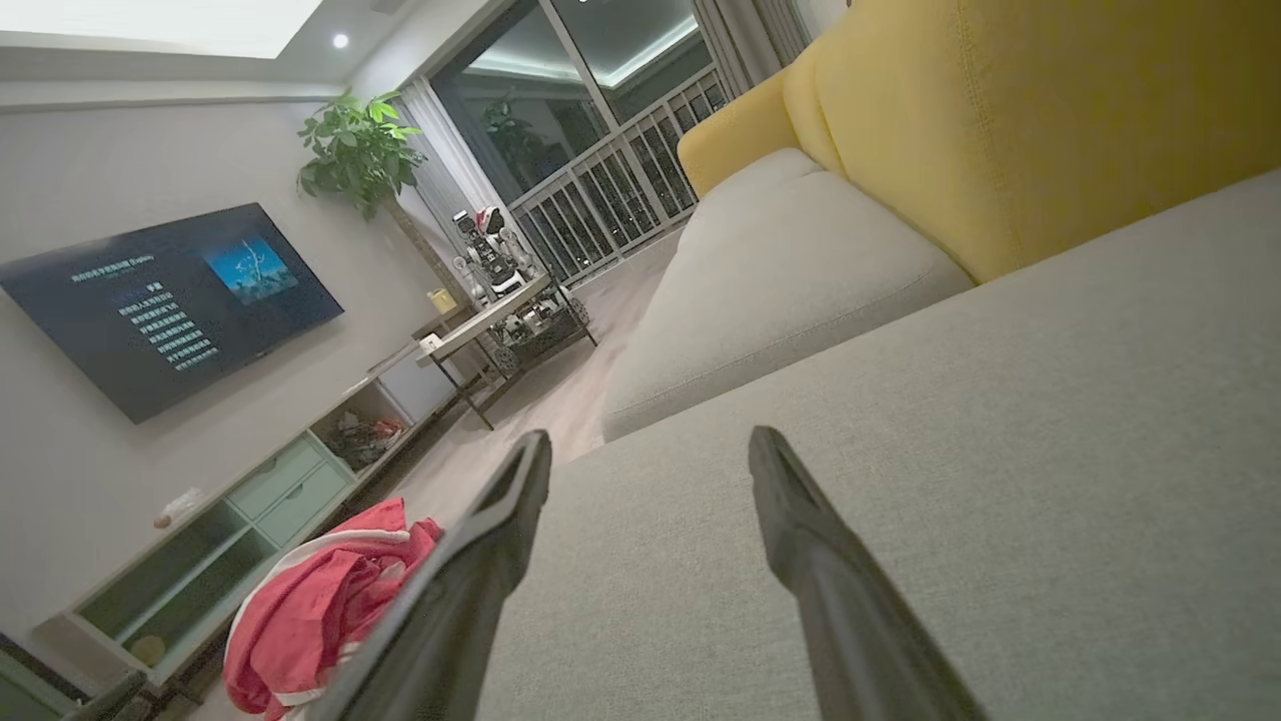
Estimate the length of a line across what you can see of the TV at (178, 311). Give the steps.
Real size ≈ 70.3 cm
Endpoints: (135, 232), (217, 381)
Size in pixels = √((217 - 135)² + (381 - 232)²) = 170 px
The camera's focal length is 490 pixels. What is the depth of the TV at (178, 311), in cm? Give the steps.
Depth = focal length · real size / size in pixels = 490 · 70.3 / 170 = 202.6 cm
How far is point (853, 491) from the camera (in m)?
0.297
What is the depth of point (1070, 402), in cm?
26.6
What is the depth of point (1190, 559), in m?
0.177
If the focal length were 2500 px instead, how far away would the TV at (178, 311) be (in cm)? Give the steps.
Depth = focal length · real size / size in pixels = 2500 · 70.3 / 170 = 1033.8 cm
